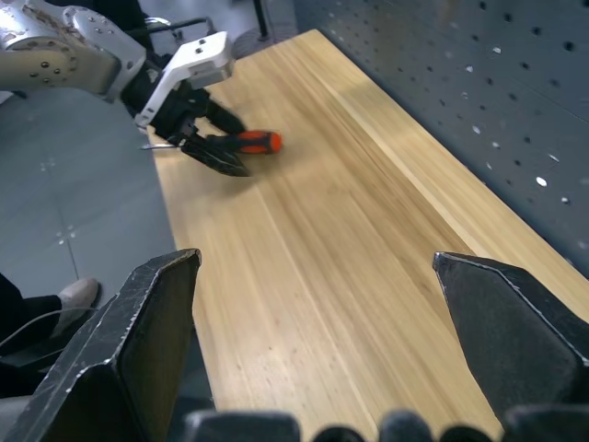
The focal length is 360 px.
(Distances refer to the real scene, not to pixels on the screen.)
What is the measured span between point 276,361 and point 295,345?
0.060 ft

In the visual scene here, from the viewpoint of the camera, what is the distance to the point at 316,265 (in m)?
0.312

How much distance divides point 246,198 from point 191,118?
9.4 centimetres

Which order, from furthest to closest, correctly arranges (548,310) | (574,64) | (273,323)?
(273,323), (574,64), (548,310)

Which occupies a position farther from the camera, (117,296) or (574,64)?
(574,64)

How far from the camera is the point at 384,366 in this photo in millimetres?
250

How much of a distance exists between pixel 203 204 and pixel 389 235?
7.50 inches

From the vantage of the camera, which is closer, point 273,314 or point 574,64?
point 574,64

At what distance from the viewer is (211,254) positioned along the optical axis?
1.116ft

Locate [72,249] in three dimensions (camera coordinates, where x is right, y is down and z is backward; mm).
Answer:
(-704, 92, -1159)

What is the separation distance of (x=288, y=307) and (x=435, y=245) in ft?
0.429

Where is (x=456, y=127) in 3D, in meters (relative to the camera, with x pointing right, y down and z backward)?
(0.163, -0.091, -0.355)

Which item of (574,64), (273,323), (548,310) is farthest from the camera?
(273,323)

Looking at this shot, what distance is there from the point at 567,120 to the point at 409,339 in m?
0.183

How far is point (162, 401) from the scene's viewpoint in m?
0.071

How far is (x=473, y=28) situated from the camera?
0.276 meters

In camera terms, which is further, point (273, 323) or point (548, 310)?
point (273, 323)

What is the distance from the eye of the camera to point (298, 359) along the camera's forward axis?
0.266m

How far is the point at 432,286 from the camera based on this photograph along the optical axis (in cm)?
27.8

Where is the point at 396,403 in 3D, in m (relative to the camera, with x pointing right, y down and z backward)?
(0.070, 0.121, -0.237)

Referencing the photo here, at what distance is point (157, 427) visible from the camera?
0.067 meters

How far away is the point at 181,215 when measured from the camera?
0.377 m

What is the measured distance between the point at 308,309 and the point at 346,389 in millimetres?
66
